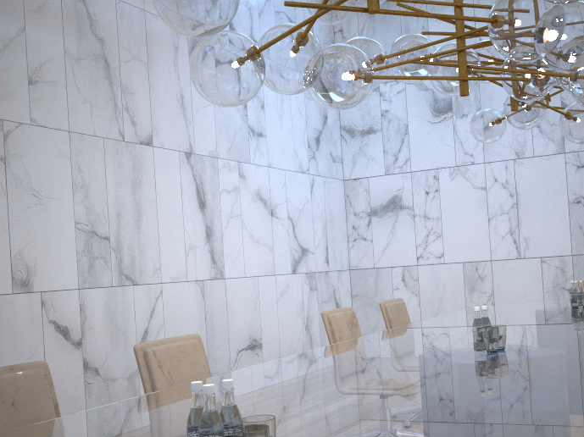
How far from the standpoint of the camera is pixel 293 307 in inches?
352

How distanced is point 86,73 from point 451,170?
5051 mm

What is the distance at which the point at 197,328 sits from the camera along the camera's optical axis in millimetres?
7297

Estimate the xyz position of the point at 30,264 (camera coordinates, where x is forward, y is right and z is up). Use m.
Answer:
(5.66, -1.92, -0.34)

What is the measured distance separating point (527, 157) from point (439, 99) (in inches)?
55.5

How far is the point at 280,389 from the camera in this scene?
9.26 ft

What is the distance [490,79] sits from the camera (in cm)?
351

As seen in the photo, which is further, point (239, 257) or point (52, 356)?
point (239, 257)

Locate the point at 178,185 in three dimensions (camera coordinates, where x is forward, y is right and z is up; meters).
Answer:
(7.26, -1.07, 0.31)

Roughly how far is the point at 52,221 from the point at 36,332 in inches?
33.5

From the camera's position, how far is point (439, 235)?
32.0 ft

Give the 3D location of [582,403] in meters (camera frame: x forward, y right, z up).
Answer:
(2.12, 0.85, -0.54)

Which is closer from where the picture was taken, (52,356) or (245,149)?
(52,356)

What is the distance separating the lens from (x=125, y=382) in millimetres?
6375

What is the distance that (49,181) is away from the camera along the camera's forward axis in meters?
5.90

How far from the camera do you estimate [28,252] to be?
5656mm

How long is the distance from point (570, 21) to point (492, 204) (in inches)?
265

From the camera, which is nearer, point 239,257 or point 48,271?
point 48,271

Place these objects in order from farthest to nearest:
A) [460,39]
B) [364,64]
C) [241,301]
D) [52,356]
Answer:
[241,301], [52,356], [460,39], [364,64]

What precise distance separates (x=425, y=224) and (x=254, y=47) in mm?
7313

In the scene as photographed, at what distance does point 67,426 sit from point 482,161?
7.89 m

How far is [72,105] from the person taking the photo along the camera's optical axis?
619cm

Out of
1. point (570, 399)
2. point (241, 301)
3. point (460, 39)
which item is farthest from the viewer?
point (241, 301)
